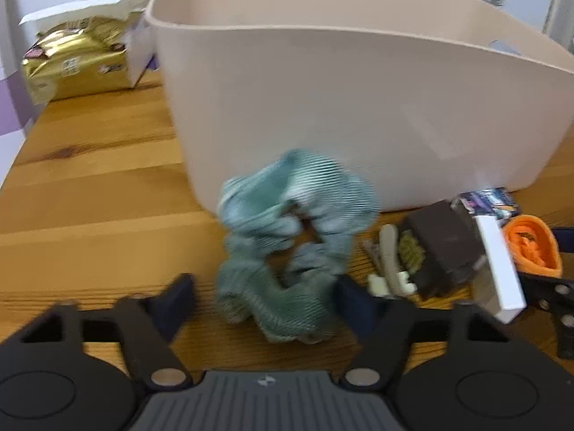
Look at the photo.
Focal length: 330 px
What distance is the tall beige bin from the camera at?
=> 11.7 cm
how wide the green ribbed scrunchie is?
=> 6.1 cm
